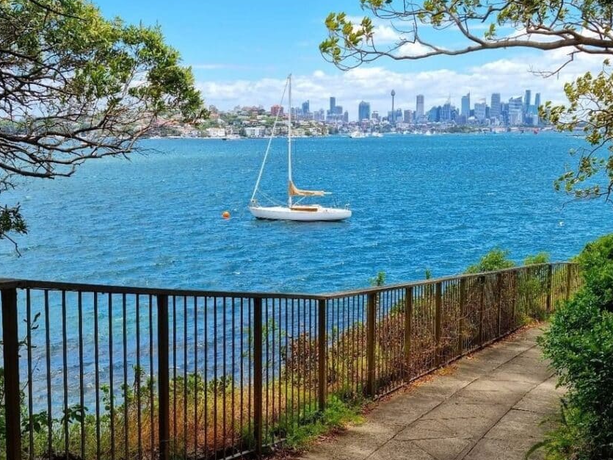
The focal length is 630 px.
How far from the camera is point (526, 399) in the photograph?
6.38 m

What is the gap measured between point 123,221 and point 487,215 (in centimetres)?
3017

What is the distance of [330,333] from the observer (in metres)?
6.15

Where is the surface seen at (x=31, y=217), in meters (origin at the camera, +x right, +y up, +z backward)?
(-20.93, 0.92, -47.67)

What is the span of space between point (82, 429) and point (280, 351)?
225 cm

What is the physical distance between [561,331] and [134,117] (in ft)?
21.2

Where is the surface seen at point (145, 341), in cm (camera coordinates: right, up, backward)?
(-406, -281, -1592)

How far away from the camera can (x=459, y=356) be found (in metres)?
8.21

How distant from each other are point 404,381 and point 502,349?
99.8 inches

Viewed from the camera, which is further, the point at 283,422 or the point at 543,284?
the point at 543,284

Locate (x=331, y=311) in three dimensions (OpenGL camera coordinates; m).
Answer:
(0.24, -0.77, -5.99)

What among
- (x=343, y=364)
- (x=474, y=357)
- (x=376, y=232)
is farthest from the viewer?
(x=376, y=232)

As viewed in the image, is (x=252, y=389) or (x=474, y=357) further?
(x=474, y=357)

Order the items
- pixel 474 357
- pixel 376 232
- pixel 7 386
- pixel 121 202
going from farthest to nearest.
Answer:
pixel 121 202
pixel 376 232
pixel 474 357
pixel 7 386

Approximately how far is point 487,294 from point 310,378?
4.17 m

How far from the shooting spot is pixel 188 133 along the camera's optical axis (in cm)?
1023

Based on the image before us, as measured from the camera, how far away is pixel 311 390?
575cm

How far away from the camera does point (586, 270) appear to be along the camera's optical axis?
525cm

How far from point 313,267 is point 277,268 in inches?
76.1

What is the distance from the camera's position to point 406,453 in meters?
4.90

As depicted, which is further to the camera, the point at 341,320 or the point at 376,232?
the point at 376,232

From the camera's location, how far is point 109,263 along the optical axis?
32.5 m

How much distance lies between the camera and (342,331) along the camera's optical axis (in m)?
6.26
